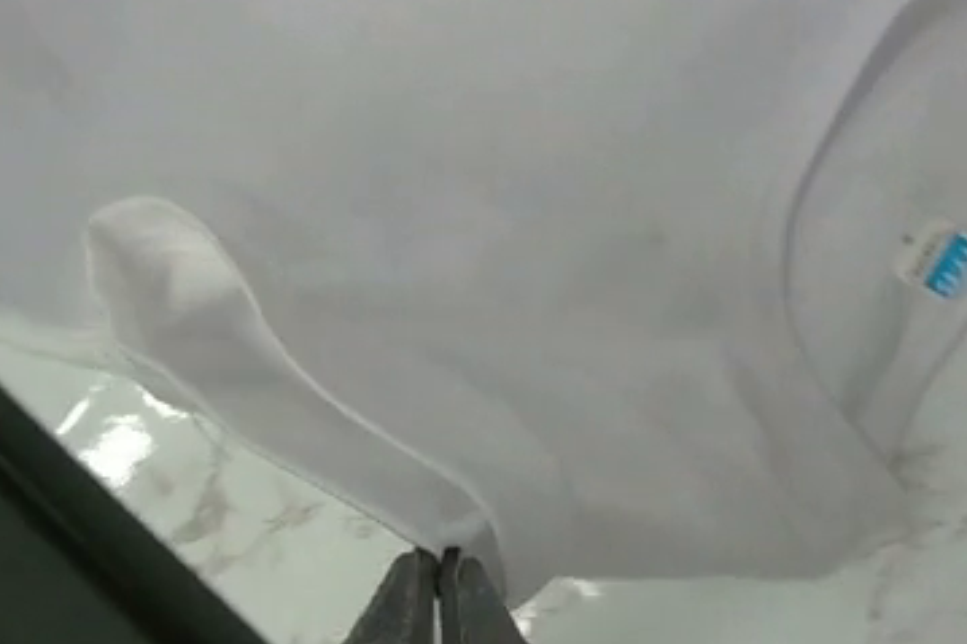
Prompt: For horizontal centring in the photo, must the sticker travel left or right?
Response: left

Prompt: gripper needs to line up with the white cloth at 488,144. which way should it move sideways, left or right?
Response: right

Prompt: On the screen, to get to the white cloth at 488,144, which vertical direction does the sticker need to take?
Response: up

